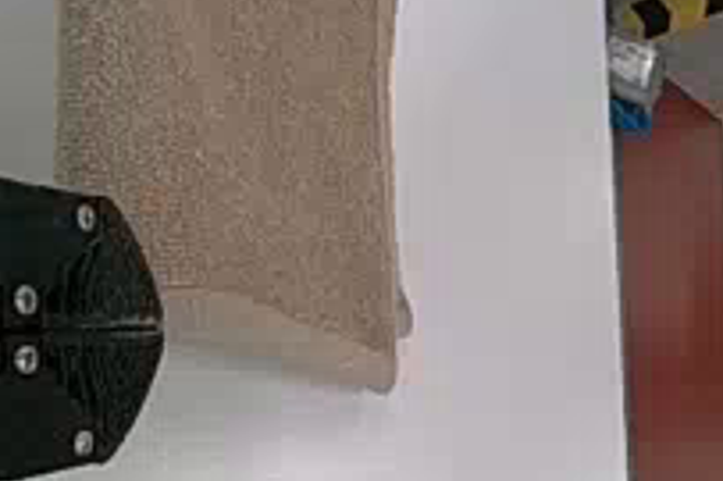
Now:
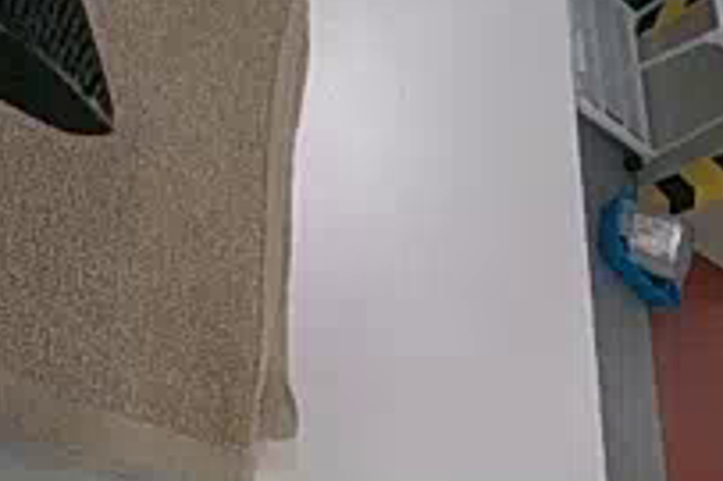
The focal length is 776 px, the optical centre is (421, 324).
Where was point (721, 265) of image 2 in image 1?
[689, 93]
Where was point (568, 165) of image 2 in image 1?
out of view
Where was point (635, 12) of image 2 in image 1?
out of view
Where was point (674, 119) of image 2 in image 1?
out of view
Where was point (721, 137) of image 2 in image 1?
out of view
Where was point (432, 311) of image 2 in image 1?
[488, 96]
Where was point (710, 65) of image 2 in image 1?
out of view
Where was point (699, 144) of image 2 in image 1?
out of view
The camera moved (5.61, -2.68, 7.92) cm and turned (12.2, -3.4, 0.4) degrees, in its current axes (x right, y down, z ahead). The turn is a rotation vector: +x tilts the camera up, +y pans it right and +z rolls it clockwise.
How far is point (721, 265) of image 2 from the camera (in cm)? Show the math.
Same point in image 1: (689, 93)
Lens distortion: small
Corrected for the turn = (689, 93) rotated by (-12.2, 3.4, -0.4) degrees = (729, 260)
Shift in x = 729 - 721 = 8 px, too small to triangulate
Depth ≈ 266.2 cm
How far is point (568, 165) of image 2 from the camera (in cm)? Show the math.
Same point in image 1: out of view, so can't triangulate
Depth ≈ 47.3 cm
